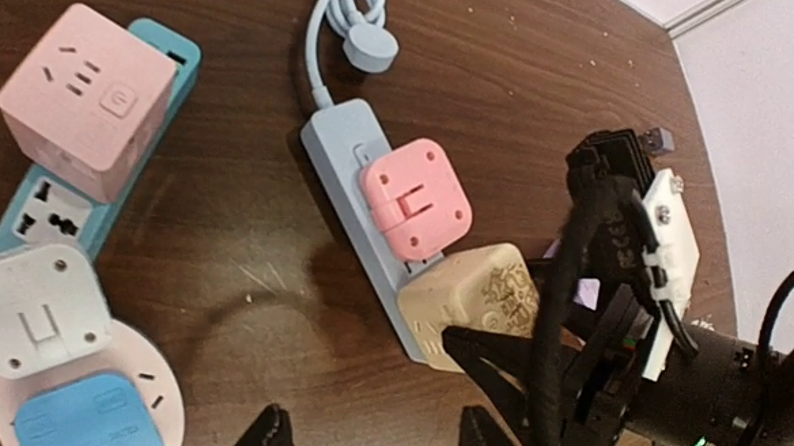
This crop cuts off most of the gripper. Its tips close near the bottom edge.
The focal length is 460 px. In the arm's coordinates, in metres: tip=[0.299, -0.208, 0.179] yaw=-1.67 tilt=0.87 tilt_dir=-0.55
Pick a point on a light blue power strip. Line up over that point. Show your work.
Light blue power strip: at (339, 142)
Where the gripper would land: (234, 371)
Error right in the picture ~ 0.048 m
Error up in the picture ~ 0.137 m
Picture right, in the arm's axes = (cos(yaw), sin(yaw)) = (cos(-1.67), sin(-1.67)) = (-0.099, -0.995)
Picture up, in the arm's axes = (-sin(yaw), cos(yaw)) = (0.995, -0.099)
Move = error right * picture right + error up * picture up = 0.048 * (-0.099, -0.995) + 0.137 * (0.995, -0.099) = (0.132, -0.061) m
Goal = tip + move = (0.299, -0.208) + (0.132, -0.061) = (0.431, -0.269) m
Length of the move = sqrt(0.132**2 + (-0.061)**2) = 0.145 m
Lined up before moving (within 0.02 m)? 0.145 >= 0.02, so no
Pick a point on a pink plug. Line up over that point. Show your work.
Pink plug: at (413, 199)
Where the gripper would land: (234, 371)
Error right in the picture ~ 0.089 m
Error up in the picture ~ 0.102 m
Picture right, in the arm's axes = (cos(yaw), sin(yaw)) = (cos(-1.67), sin(-1.67)) = (-0.099, -0.995)
Picture up, in the arm's axes = (-sin(yaw), cos(yaw)) = (0.995, -0.099)
Move = error right * picture right + error up * picture up = 0.089 * (-0.099, -0.995) + 0.102 * (0.995, -0.099) = (0.093, -0.099) m
Goal = tip + move = (0.299, -0.208) + (0.093, -0.099) = (0.392, -0.307) m
Length of the move = sqrt(0.093**2 + (-0.099)**2) = 0.136 m
Lined up before moving (within 0.02 m)? 0.136 >= 0.02, so no
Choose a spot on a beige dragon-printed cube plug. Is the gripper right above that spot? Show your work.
Beige dragon-printed cube plug: at (468, 303)
Where the gripper would land: (234, 371)
Error right in the picture ~ 0.095 m
Error up in the picture ~ 0.038 m
Picture right, in the arm's axes = (cos(yaw), sin(yaw)) = (cos(-1.67), sin(-1.67)) = (-0.099, -0.995)
Picture up, in the arm's axes = (-sin(yaw), cos(yaw)) = (0.995, -0.099)
Move = error right * picture right + error up * picture up = 0.095 * (-0.099, -0.995) + 0.038 * (0.995, -0.099) = (0.028, -0.098) m
Goal = tip + move = (0.299, -0.208) + (0.028, -0.098) = (0.327, -0.306) m
Length of the move = sqrt(0.028**2 + (-0.098)**2) = 0.102 m
Lined up (within 0.02 m)? 0.102 >= 0.02, so no
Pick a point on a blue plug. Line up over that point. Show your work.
Blue plug: at (75, 437)
Where the gripper would land: (234, 371)
Error right in the picture ~ -0.083 m
Error up in the picture ~ -0.034 m
Picture right, in the arm's axes = (cos(yaw), sin(yaw)) = (cos(-1.67), sin(-1.67)) = (-0.099, -0.995)
Picture up, in the arm's axes = (-sin(yaw), cos(yaw)) = (0.995, -0.099)
Move = error right * picture right + error up * picture up = -0.083 * (-0.099, -0.995) + (-0.034) * (0.995, -0.099) = (-0.026, 0.086) m
Goal = tip + move = (0.299, -0.208) + (-0.026, 0.086) = (0.273, -0.122) m
Length of the move = sqrt((-0.026)**2 + 0.086**2) = 0.090 m
Lined up before moving (within 0.02 m)? 0.090 >= 0.02, so no
